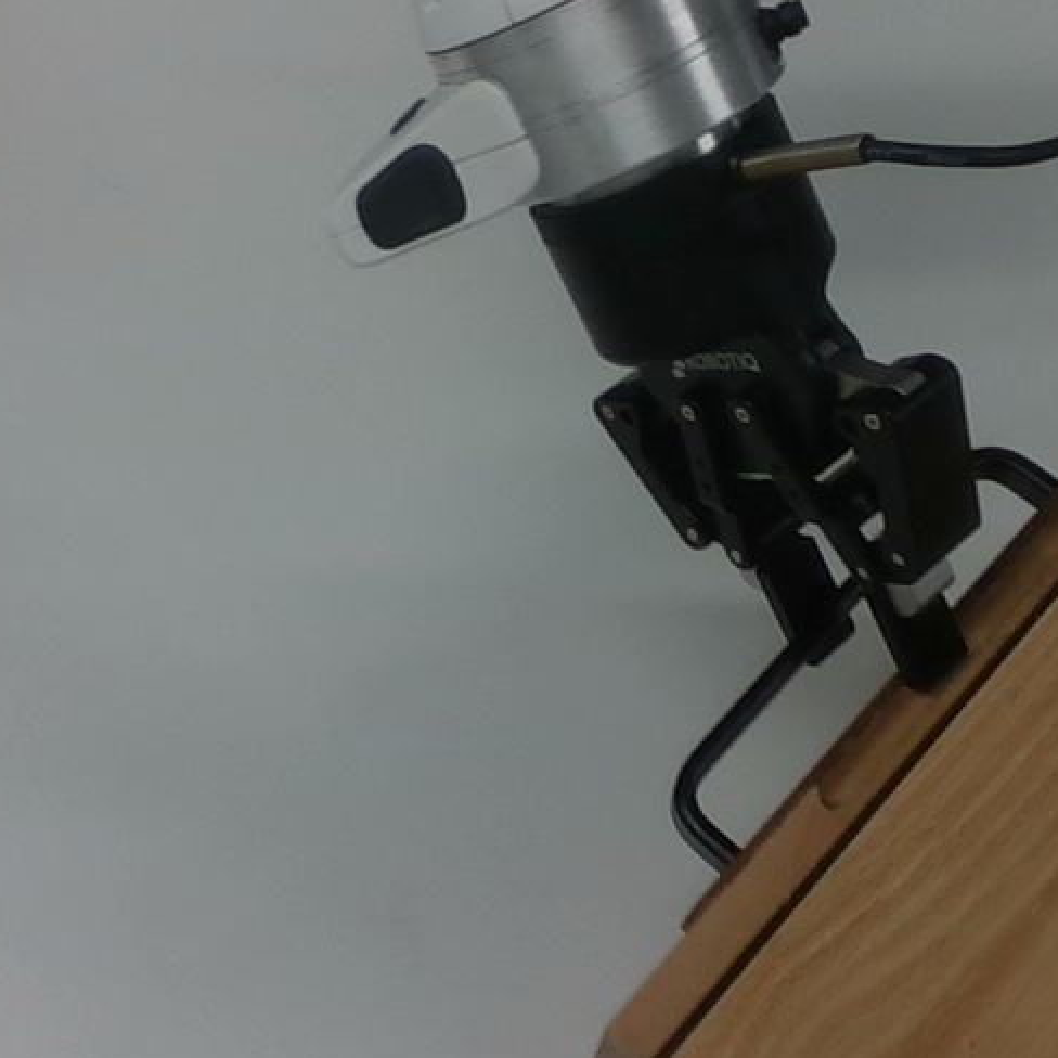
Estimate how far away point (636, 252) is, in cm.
51.3
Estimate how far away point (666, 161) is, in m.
0.508
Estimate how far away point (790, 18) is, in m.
0.514
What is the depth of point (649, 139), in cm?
49.4
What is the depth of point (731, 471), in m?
0.576
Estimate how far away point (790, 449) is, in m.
0.540
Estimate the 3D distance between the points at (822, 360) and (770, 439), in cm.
2.7
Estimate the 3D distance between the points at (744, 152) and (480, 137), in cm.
7.1
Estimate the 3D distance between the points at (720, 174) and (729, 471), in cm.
10.5
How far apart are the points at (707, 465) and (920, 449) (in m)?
0.080
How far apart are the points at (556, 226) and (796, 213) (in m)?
0.065
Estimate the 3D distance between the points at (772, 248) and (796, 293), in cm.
1.4
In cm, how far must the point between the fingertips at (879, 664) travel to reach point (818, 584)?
3.2
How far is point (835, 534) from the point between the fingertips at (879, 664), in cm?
6.3
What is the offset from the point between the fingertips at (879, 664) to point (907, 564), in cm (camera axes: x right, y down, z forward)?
-0.5, -3.4, -6.3
